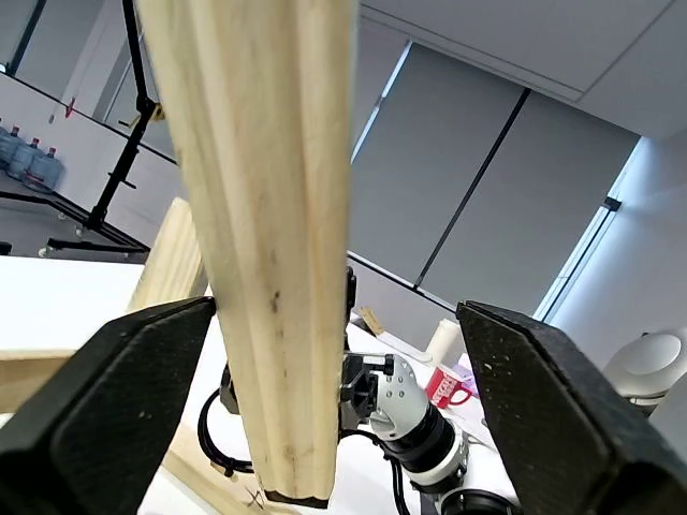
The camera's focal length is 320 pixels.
What's the distance from my viewpoint to the leg at <268, 246> (inches)? Format: JSON
Answer:
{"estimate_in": 3.1}
Which is closer to where the photo was taken from, pixel <229, 300> or pixel <277, 447>? Format: JSON
Answer:
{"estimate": "pixel <229, 300>"}
Work out whether pixel <290, 394> or pixel <179, 323> is the more distant one. Format: JSON
Answer:
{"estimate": "pixel <290, 394>"}
quick check: pixel <263, 426> or pixel <164, 408> closer to cam? Format: JSON
Answer:
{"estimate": "pixel <164, 408>"}
From this vantage point, how far off is pixel <236, 280> (inches)? Format: JSON
Answer:
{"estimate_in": 3.4}
